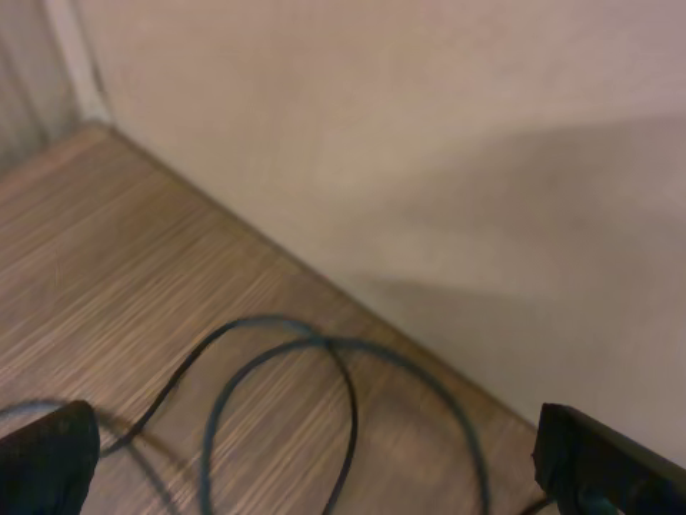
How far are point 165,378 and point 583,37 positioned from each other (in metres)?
0.242

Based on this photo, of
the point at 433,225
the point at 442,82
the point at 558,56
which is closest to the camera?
the point at 558,56

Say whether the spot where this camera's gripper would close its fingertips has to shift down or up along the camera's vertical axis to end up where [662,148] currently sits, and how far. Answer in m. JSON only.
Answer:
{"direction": "up", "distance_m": 0.066}

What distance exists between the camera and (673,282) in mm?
162

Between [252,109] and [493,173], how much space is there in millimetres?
128

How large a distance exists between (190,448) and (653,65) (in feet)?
0.805

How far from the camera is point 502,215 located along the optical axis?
187 mm

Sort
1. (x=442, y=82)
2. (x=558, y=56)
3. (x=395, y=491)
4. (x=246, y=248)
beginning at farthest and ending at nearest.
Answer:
1. (x=246, y=248)
2. (x=395, y=491)
3. (x=442, y=82)
4. (x=558, y=56)

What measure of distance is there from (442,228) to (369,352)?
0.102 meters

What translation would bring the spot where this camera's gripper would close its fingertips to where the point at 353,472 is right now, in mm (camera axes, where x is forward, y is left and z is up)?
(146, -10, -77)

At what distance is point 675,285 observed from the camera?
0.533ft

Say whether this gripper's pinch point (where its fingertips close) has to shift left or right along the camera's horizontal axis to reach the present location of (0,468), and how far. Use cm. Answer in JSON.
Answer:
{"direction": "left", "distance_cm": 4.6}

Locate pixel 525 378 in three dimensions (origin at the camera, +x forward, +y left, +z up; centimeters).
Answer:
(24.4, -9.4, -6.3)

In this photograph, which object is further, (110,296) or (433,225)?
(110,296)

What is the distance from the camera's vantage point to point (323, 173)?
0.773 feet

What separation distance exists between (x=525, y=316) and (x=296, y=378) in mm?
127

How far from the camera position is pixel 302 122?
0.221m

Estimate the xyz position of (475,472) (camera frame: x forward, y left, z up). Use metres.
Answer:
(0.250, -0.071, -0.115)

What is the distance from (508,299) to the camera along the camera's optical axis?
21.5 centimetres

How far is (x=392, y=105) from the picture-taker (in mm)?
184

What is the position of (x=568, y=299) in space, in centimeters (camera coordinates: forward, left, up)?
(19.4, -9.3, -1.7)

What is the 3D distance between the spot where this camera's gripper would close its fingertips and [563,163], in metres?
0.120

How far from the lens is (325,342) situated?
0.278 meters

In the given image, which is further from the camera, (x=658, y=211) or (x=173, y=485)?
(x=173, y=485)

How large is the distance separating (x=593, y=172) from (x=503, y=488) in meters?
0.178

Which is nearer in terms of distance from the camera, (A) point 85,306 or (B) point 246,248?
(A) point 85,306

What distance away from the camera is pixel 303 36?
0.188 metres
